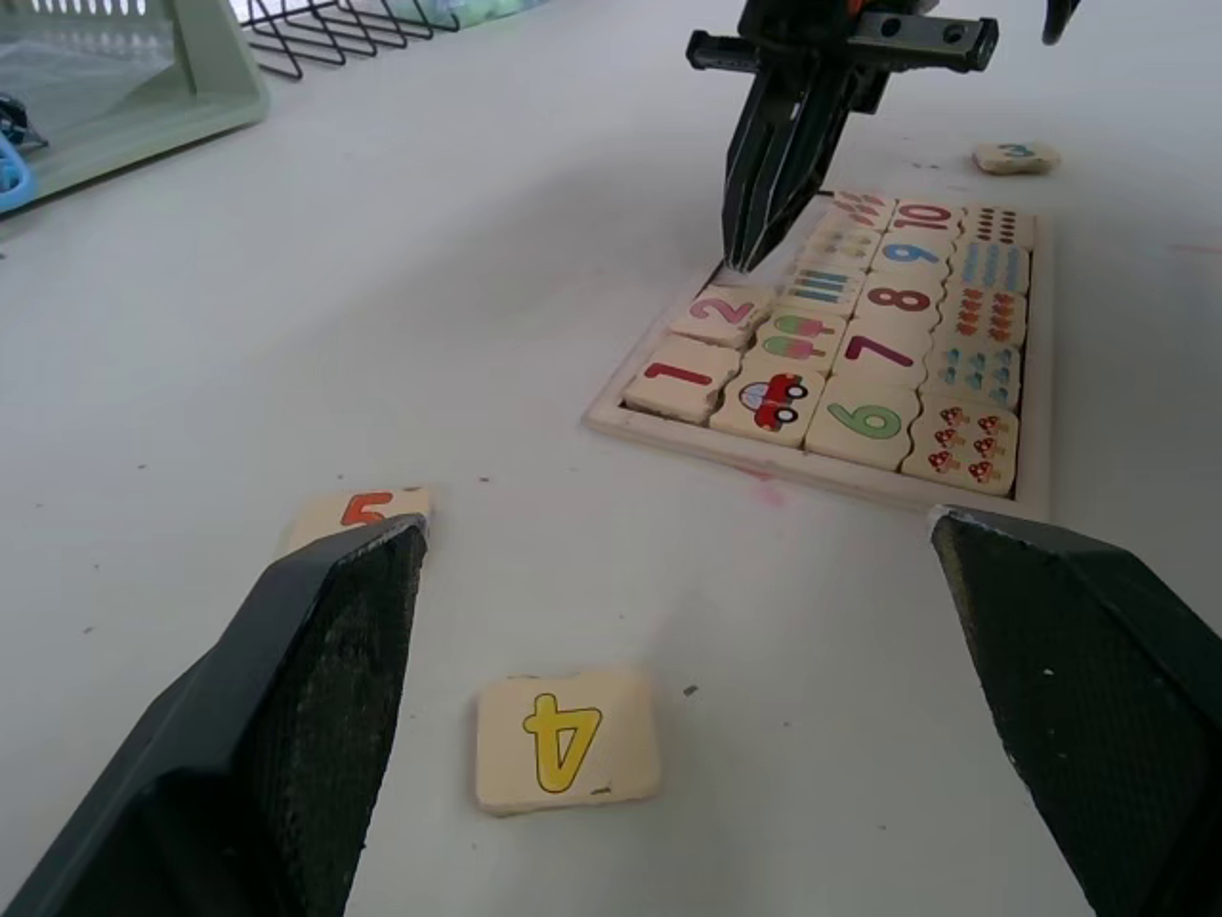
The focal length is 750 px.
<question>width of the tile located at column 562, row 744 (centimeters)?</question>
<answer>3.5 cm</answer>
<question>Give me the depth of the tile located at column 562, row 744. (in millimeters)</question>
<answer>145 mm</answer>
